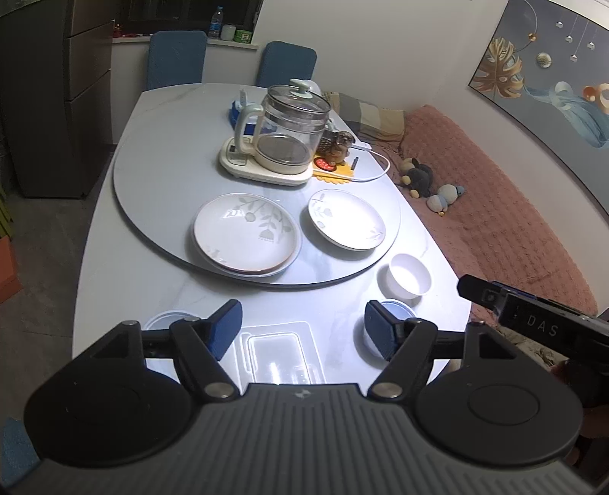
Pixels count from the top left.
From where the picture was taken, the spot at [383, 32] is about 163.6 centimeters away.
The z-distance from the camera to the spot at [514, 178] is 151.8 centimeters.
The spot at [395, 374] and the spot at [396, 225] sit about 71.3 centimeters from each other.
Comparing how far the spot at [259, 60] and the spot at [236, 101] are from the camera, the farther is the spot at [259, 60].
The z-distance from the camera to the spot at [396, 225] is 74.2 centimeters.
From the lens, the spot at [250, 219] is about 55.8 centimeters away.
